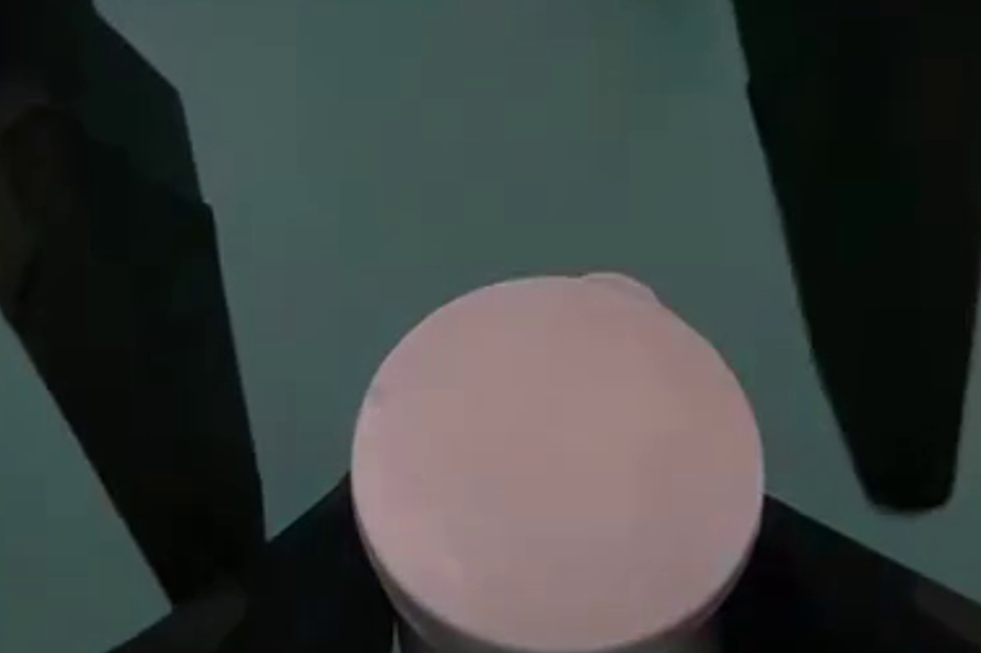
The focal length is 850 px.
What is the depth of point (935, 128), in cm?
7.2
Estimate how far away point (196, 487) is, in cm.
7.9
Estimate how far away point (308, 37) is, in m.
0.247
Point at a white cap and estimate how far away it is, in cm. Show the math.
Position in the image: (558, 459)
Opposite edges: (384, 578), (760, 456)
Span in the image = sqrt((760 - 384)^2 + (578 - 456)^2) = 395 px
Physical span ≈ 3.7 cm
Depth = focal length * physical span / span in the image = 850 * 3.7 / 395 = 8.0 cm
